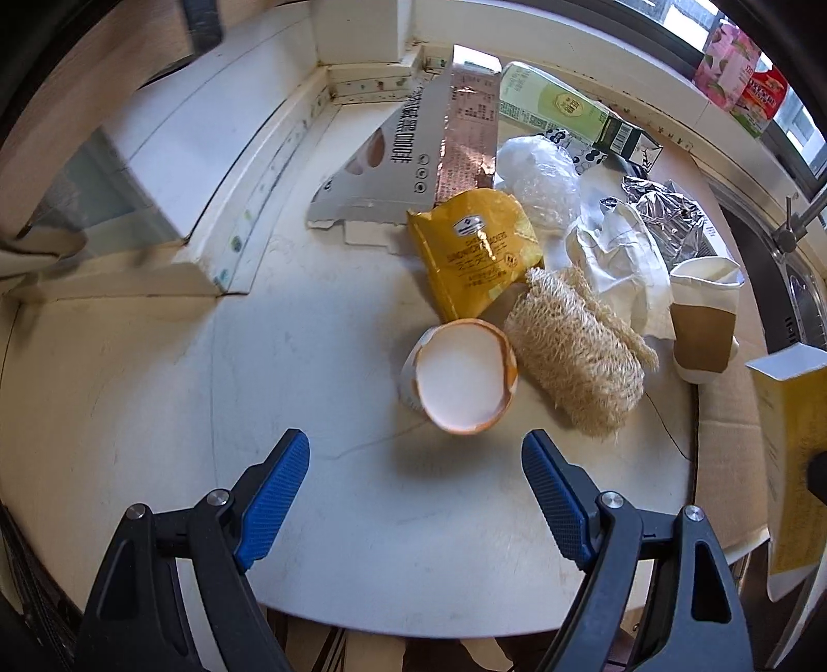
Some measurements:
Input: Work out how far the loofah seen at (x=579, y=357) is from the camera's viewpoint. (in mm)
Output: Somewhere near 127 mm.
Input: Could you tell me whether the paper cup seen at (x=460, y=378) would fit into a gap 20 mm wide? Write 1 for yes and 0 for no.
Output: 0
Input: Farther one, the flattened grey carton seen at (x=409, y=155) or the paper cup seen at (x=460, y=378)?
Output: I think the flattened grey carton.
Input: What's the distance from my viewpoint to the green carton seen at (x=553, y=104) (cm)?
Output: Looks like 20.1 cm.
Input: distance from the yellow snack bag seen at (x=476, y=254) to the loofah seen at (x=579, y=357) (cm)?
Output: It comes to 6.7 cm.
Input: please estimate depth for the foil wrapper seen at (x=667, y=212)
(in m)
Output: About 0.157 m.
